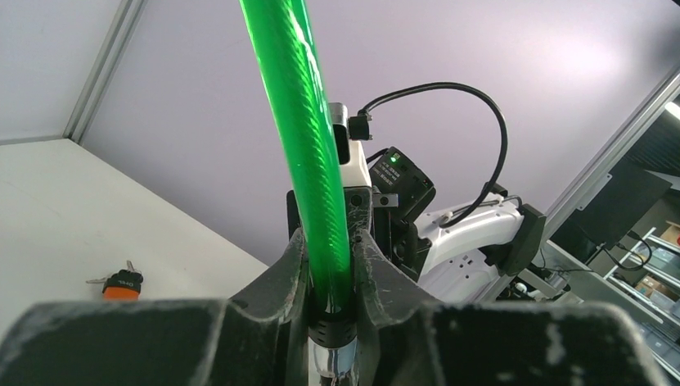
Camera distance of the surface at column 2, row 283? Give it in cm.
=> 42.7cm
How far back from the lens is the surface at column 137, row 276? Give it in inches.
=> 21.2in
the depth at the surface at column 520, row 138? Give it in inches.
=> 30.8in
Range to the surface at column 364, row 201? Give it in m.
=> 0.233m
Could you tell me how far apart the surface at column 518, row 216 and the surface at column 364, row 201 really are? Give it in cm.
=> 32.5cm
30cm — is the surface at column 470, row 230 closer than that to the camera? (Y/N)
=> N
